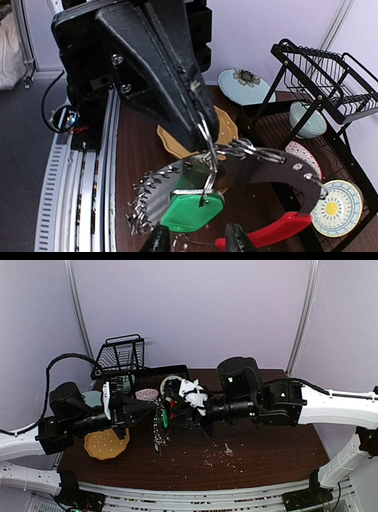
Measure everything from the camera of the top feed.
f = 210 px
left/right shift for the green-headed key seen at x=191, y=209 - 0.3 centimetres to the left.
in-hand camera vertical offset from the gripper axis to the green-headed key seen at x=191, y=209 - 1.3 centimetres up.
